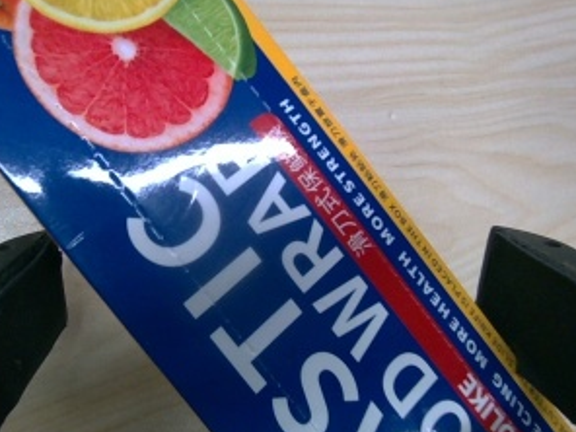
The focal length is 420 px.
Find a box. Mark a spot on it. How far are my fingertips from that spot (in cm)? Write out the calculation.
Where the fingertips would meet: at (263, 244), depth ~ 11.4 cm
Box: at (224, 224), depth ~ 6.4 cm
Forward = object depth - fingertip depth = 6.4 - 11.4 = -5.0 cm
Right of the fingertips ~ -1.0 cm
Down from the fingertips ~ -0.6 cm
Total distance = sqrt(forward**2 + right**2 + down**2) = sqrt((-5.0)**2 + (-1.0)**2 + (-0.6)**2) = 5.1 cm
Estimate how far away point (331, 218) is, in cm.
6.9
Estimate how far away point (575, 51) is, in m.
0.185
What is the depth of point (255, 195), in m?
0.066
